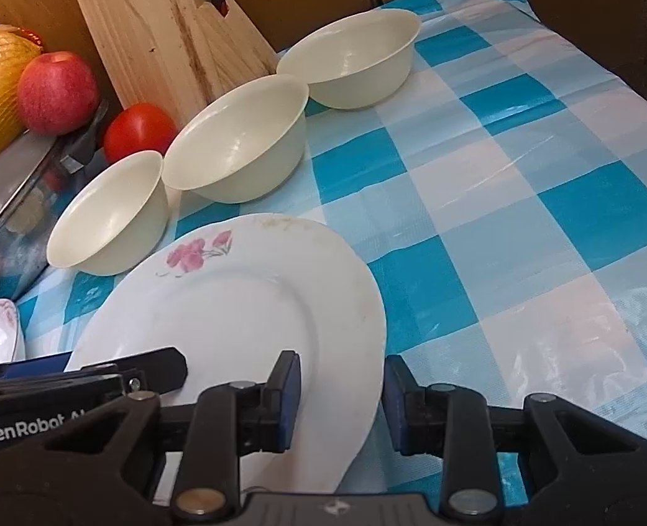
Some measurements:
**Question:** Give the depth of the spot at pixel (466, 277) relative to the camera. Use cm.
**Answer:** 20.6 centimetres

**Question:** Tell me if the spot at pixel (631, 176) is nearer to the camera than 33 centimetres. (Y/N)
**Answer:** Y

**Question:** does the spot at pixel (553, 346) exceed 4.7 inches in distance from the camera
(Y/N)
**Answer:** Y

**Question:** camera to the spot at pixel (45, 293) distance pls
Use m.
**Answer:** 0.362 metres

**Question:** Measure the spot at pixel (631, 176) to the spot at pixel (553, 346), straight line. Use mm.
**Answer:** 107 millimetres

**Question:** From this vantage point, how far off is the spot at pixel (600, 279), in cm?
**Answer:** 17.5 centimetres

